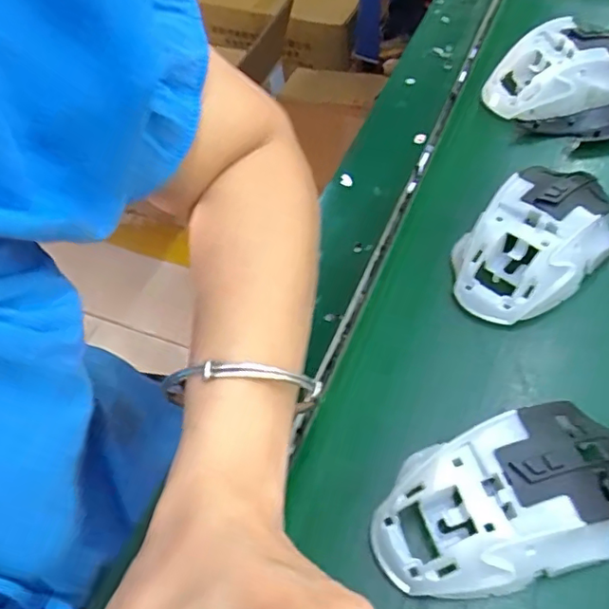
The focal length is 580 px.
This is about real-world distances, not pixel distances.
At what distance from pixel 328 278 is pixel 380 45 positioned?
1200 millimetres

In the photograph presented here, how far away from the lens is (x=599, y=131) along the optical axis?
0.374 metres

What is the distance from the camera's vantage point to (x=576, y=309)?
310mm

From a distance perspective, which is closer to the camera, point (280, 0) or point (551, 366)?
point (551, 366)

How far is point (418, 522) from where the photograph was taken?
25.1 centimetres

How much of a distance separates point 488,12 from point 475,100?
4.79 inches

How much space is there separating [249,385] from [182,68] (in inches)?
5.26

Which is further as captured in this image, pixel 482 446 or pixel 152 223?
pixel 152 223

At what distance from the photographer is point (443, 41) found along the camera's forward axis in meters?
0.465

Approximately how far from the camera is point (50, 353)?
20.3 cm

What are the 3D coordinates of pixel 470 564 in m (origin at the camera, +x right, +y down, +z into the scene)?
(0.066, 0.103, 0.224)

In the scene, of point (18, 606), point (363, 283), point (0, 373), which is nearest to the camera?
point (0, 373)

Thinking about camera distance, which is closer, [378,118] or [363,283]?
[363,283]

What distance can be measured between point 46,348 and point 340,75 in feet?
4.037

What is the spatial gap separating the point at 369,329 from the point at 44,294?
197 millimetres

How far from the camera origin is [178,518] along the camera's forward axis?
19.4cm

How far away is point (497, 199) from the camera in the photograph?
31.5 cm

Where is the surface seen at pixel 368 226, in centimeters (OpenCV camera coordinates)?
(3.9, -4.8, 35.5)

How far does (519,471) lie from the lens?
227 mm

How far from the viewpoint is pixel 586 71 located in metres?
0.380

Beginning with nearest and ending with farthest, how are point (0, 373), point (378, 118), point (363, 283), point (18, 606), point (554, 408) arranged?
point (0, 373) → point (18, 606) → point (554, 408) → point (363, 283) → point (378, 118)

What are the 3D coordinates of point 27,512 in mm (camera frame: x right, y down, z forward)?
(-97, 73, 205)

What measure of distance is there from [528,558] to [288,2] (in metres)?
1.331
